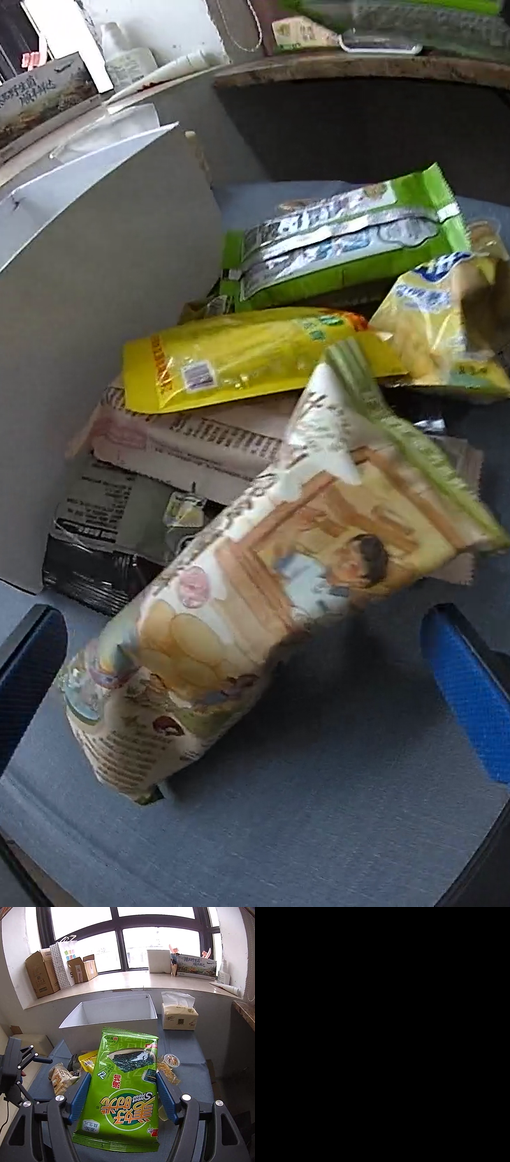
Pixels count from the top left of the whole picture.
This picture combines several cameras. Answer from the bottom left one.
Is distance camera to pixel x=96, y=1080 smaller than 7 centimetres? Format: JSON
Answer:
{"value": false}
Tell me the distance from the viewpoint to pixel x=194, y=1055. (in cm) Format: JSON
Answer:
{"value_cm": 33.8}
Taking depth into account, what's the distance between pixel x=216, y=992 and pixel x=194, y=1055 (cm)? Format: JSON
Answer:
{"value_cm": 36.1}
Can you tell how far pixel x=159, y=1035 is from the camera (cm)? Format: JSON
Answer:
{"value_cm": 43.0}
